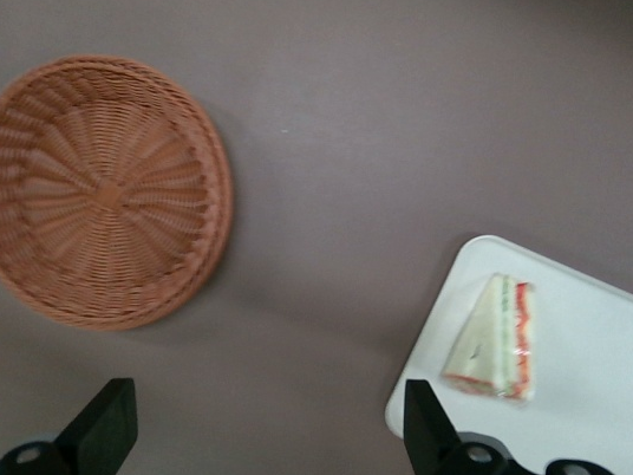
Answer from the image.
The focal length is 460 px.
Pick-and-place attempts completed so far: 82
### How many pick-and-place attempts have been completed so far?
So far, 82 pick-and-place attempts have been completed.

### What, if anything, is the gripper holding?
nothing

### please estimate depth for the cream tray seen at (606, 434)
Around 56.0 centimetres

### In three-dimensional space, how far apart are the sandwich seen at (496, 340) and the cream tray seen at (606, 434)?
Around 22.5 centimetres

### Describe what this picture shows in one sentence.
A woven basket and a white tray with a wrapped sandwich wedge on it sit on a plain grey surface, with black gripper fingers at the bottom edge.

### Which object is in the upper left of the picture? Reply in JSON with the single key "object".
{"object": "round wicker basket"}

### Check whether the distance from the camera to the reddish-brown wicker basket seen at (98, 192) exceeds 21 centimetres. (Y/N)
Y

